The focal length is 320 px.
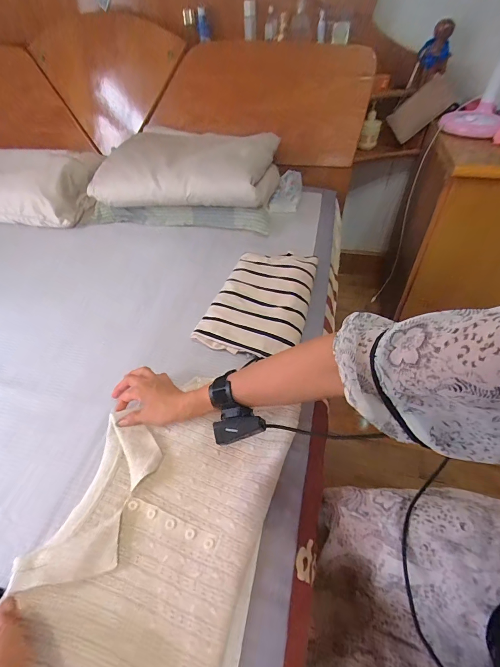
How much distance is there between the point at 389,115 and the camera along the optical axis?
115.2cm

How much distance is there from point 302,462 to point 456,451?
244mm

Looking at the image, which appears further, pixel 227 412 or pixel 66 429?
pixel 66 429

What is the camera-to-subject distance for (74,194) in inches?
41.71

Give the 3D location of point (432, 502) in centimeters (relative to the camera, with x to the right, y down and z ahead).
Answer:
(26.8, 24.9, 47.2)

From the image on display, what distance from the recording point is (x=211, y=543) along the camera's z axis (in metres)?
0.42

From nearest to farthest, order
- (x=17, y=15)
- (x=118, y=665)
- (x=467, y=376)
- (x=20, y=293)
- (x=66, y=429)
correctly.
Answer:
(x=467, y=376)
(x=118, y=665)
(x=66, y=429)
(x=20, y=293)
(x=17, y=15)

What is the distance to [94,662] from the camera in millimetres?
346

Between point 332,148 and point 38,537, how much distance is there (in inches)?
60.87

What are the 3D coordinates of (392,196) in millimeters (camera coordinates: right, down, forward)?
(597, -575, 1343)

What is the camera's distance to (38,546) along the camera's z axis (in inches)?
17.20

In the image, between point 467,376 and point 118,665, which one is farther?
point 118,665

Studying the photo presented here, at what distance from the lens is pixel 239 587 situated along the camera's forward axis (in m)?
0.39

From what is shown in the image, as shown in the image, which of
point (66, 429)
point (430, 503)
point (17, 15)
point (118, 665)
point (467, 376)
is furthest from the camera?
point (17, 15)

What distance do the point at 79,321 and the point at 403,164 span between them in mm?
1240

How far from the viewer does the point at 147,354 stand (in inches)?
26.94

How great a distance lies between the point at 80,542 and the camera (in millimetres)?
418

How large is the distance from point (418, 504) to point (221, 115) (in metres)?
1.30

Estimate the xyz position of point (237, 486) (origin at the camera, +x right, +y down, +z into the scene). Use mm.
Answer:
(-18, 222, 465)

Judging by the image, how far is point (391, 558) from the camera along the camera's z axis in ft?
1.45

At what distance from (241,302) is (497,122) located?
876 millimetres

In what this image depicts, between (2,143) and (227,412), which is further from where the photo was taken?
(2,143)

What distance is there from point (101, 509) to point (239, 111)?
124.4 cm
